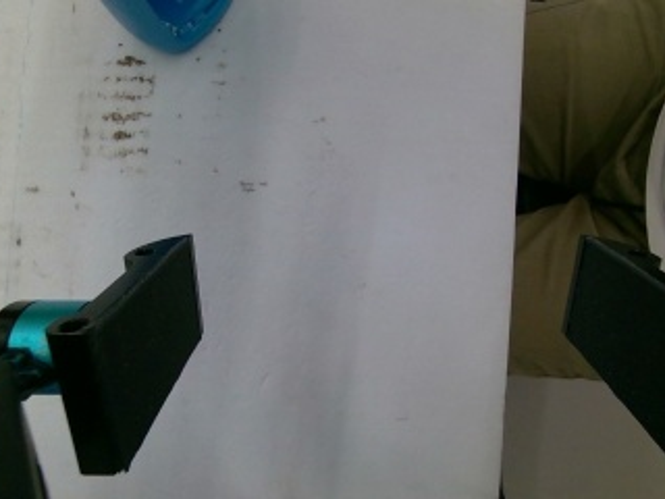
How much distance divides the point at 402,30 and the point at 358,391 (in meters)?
0.22

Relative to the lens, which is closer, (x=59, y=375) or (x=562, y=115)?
(x=59, y=375)

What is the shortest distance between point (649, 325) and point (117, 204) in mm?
269

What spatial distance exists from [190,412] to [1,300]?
12.9cm

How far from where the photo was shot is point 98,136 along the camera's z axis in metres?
0.27

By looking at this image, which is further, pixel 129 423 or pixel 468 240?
pixel 468 240

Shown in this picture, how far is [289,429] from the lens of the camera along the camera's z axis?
26.7cm

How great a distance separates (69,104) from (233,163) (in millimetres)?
105

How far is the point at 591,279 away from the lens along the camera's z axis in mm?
96

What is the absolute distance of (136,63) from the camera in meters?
0.27

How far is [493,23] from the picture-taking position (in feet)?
0.91

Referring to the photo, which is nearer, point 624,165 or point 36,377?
point 36,377

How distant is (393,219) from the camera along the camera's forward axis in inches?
10.70

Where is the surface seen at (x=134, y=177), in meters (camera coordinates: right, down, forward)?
(-0.118, -0.043, 0.271)

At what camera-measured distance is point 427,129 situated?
0.899 feet

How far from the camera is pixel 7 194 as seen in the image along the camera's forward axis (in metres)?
0.27

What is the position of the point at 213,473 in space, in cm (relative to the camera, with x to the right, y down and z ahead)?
(-7.0, 13.1, 26.5)

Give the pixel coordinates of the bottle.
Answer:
(171, 21)
